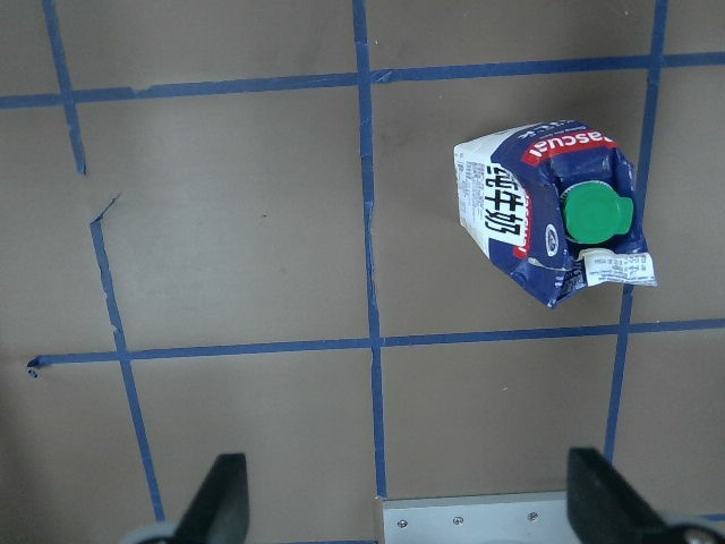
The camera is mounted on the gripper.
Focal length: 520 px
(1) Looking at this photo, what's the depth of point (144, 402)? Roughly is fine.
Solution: 0.53 metres or so.
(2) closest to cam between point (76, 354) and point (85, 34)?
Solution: Looks like point (85, 34).
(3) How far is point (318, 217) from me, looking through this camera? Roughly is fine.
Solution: Looks like 0.47 metres.
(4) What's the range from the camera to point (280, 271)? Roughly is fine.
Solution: It's 0.48 metres away.
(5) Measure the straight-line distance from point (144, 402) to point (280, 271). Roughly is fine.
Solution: They're about 0.20 metres apart.
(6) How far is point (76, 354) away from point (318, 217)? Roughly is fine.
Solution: Approximately 0.28 metres.
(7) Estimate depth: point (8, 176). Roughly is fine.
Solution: Around 0.46 metres.
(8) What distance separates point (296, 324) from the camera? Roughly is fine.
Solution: 0.50 metres or so.
